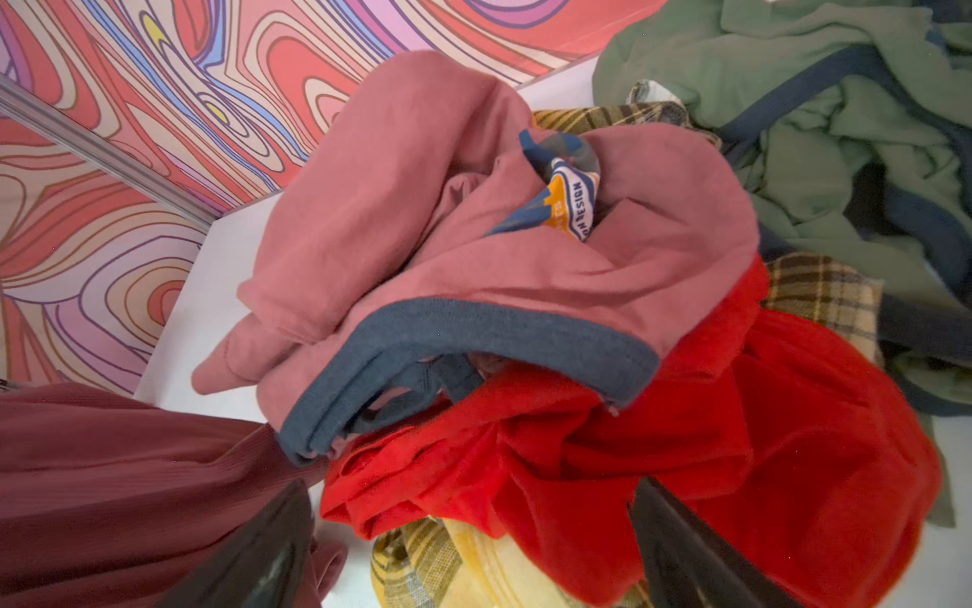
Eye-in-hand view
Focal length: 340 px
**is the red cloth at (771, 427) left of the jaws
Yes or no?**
no

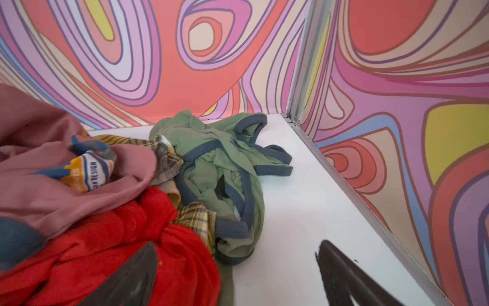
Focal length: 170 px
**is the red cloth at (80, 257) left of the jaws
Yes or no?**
yes

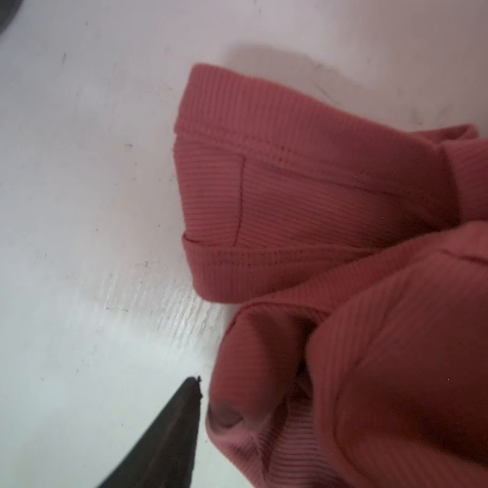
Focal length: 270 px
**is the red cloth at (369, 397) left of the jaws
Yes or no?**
no

